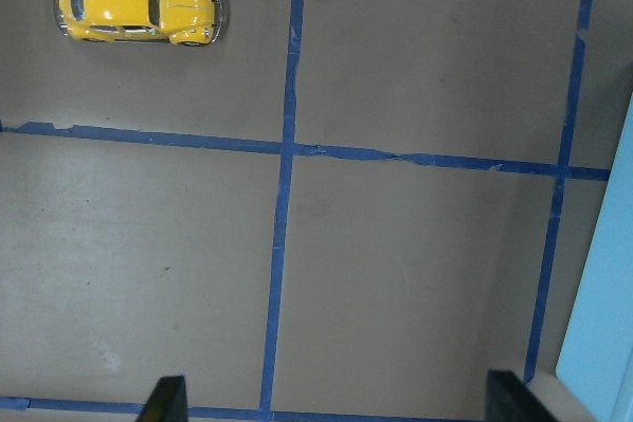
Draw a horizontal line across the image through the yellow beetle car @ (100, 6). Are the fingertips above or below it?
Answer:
Below.
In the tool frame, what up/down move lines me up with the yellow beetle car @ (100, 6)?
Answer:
Up: 18.1 cm.
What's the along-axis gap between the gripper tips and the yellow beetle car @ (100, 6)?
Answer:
Approximately 21.8 cm.
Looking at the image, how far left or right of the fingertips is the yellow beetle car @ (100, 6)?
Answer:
Left: 15.5 cm.
